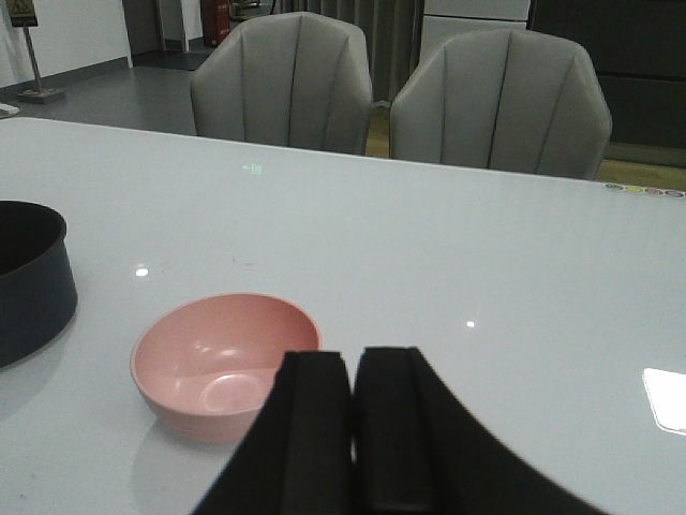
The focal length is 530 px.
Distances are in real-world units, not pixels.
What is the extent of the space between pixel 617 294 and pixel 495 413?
0.792 ft

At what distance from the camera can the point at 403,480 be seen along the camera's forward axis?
0.261 feet

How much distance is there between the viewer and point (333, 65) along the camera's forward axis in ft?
4.332

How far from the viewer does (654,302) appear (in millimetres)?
552

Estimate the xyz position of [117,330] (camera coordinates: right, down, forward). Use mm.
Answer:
(-205, 79, 489)

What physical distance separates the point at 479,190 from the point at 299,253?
327 mm

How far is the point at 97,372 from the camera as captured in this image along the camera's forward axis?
441 millimetres

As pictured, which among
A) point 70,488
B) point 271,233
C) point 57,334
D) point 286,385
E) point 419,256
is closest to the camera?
point 286,385

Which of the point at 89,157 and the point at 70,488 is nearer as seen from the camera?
the point at 70,488

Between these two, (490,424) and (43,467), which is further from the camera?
(490,424)

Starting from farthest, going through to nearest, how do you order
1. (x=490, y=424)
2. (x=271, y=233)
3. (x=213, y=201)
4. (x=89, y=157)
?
(x=89, y=157) > (x=213, y=201) > (x=271, y=233) > (x=490, y=424)

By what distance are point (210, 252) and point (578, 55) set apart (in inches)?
38.00

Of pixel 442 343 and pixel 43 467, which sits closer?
pixel 43 467

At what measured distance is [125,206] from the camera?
724 mm

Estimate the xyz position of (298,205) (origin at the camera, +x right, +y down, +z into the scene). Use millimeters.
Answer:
(-58, -56, 740)

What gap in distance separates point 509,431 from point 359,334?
6.13 inches

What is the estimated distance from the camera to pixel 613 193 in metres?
0.792

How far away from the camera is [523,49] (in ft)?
3.978

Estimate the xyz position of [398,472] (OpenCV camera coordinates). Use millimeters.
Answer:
(9, 35, 81)

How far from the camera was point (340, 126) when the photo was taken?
1.310m

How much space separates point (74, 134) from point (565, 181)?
2.834 ft

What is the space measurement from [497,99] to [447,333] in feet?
2.964

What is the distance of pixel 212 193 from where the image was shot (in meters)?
0.767
